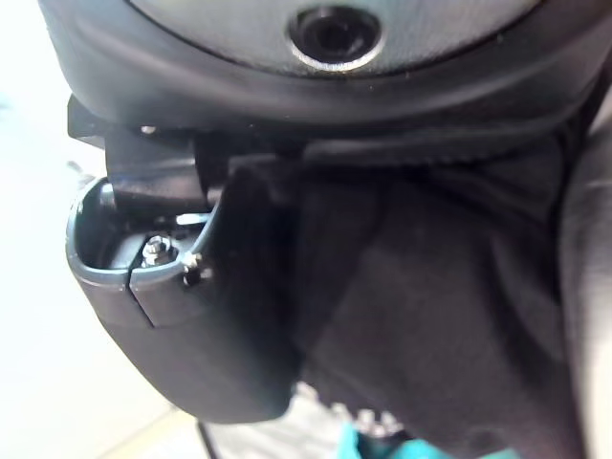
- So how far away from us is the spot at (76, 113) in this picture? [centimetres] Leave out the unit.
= 6.2
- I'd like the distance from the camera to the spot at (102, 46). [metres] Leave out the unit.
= 0.044
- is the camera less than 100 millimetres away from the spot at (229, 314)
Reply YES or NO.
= YES
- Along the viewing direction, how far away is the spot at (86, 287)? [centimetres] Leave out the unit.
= 6.2
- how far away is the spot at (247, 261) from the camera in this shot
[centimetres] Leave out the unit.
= 6.8
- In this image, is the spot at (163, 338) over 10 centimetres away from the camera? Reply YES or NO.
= NO
